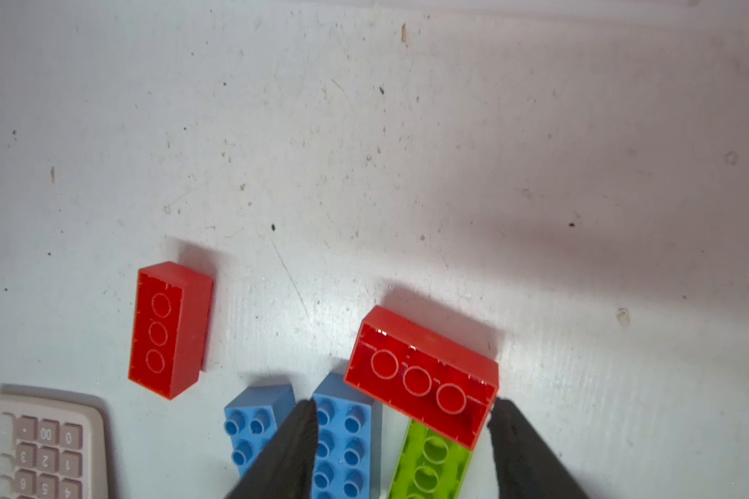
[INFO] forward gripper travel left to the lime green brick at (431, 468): 39 millimetres
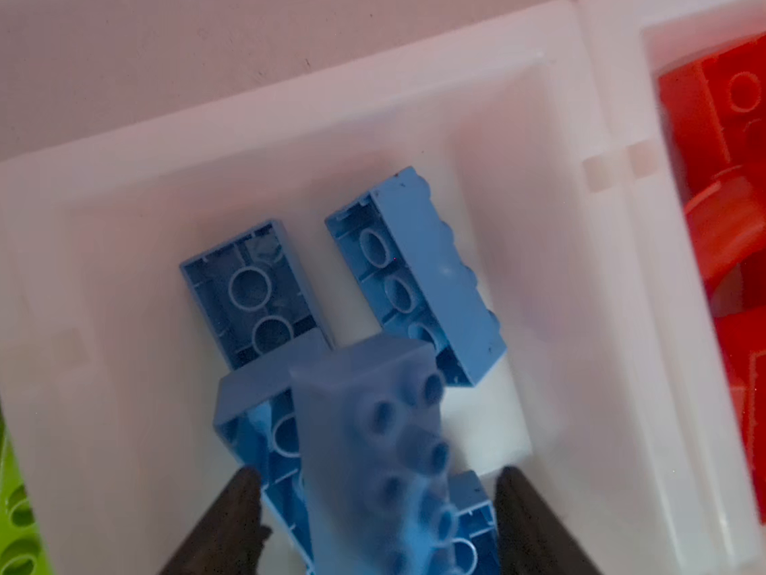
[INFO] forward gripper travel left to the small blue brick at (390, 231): 61 millimetres
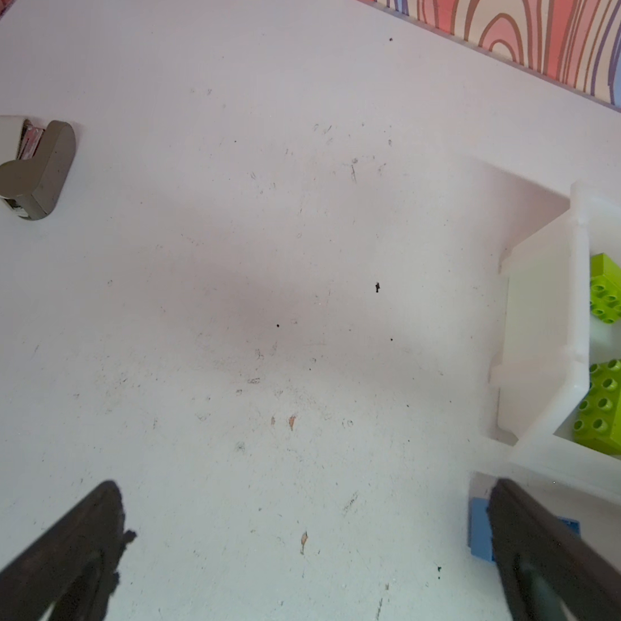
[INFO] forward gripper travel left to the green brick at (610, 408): 139 millimetres
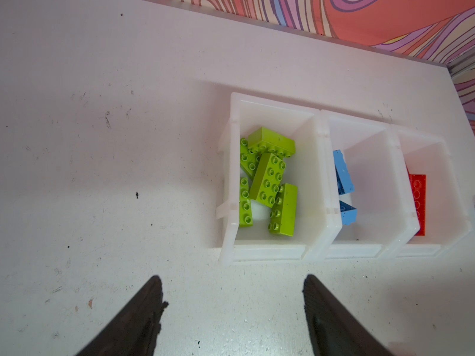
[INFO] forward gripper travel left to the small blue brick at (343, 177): 205 millimetres
